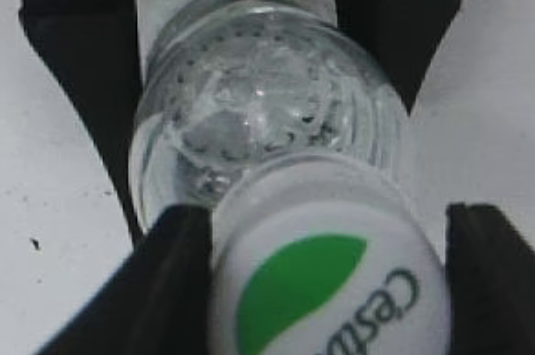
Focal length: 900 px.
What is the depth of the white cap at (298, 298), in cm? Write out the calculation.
Actual size ≈ 2.8 cm
Endpoints: (213, 298), (447, 298)
Size in the image = 447 - 213 = 234 px
Distance = focal length · actual size / size in the image = 900 · 2.8 / 234 = 10.8 cm
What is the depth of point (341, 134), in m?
0.18
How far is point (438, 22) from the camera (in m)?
0.22
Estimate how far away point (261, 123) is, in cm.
18.0
